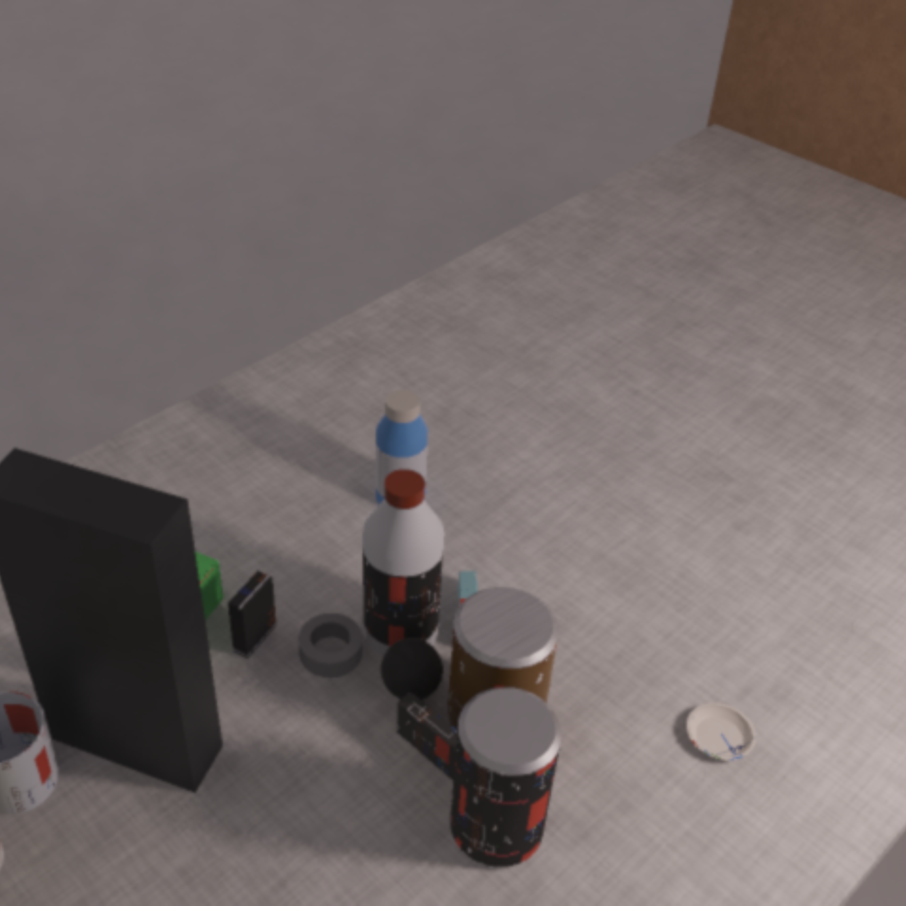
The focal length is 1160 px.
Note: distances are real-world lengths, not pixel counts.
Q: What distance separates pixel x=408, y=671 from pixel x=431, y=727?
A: 2.0 inches
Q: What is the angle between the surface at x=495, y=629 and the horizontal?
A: 0 deg
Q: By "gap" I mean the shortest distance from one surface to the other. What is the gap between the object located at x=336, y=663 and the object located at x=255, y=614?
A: 1.1 inches
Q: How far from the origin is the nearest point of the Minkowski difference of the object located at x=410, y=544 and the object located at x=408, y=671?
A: 0.2 inches
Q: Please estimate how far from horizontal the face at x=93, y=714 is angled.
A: 90 deg
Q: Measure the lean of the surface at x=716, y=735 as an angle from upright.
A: 90 deg
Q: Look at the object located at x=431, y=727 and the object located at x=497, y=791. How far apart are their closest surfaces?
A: 0.3 inches
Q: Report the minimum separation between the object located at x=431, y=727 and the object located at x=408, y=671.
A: 0.3 inches
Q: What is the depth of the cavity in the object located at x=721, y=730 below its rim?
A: 0.3 inches
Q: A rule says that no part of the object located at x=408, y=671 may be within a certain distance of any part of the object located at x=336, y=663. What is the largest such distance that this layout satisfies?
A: 0.9 inches
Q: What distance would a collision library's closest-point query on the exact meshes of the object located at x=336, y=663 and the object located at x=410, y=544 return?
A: 0.2 inches
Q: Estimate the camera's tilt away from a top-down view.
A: 49 deg
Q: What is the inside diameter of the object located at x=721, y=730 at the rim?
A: 1.8 inches
